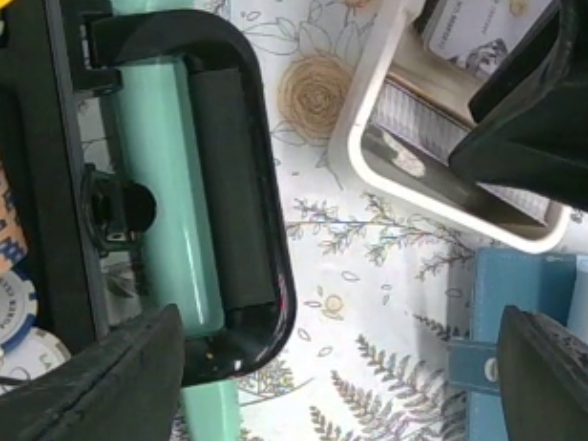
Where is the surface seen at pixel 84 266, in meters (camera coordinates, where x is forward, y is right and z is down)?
(0.292, -0.072, 0.016)

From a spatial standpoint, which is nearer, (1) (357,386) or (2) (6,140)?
(2) (6,140)

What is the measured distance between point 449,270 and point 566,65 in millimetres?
164

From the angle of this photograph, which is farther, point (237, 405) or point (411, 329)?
point (411, 329)

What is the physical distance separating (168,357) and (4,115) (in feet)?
0.604

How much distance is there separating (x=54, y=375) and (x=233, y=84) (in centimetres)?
20.7

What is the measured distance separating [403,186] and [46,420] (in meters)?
0.241

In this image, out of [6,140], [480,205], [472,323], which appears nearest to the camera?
[6,140]

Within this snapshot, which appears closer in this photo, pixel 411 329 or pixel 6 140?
pixel 6 140

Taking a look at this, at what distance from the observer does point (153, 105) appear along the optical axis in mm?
314

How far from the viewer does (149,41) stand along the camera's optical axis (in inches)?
12.13

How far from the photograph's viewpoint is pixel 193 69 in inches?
12.12

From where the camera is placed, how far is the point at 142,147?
1.041 feet

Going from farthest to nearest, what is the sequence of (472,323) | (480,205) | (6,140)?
(472,323) > (480,205) > (6,140)

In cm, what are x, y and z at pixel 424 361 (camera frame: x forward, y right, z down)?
(37.5, 6.1, 6.5)

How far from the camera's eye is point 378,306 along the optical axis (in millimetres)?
372

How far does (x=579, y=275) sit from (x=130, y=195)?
0.203m

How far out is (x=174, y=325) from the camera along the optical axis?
0.461 feet

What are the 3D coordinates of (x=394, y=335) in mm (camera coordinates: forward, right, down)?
(372, 46, 52)

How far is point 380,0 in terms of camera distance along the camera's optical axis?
1.256ft

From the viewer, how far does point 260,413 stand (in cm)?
35.6

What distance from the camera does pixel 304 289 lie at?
36.4 cm

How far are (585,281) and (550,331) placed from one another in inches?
10.18
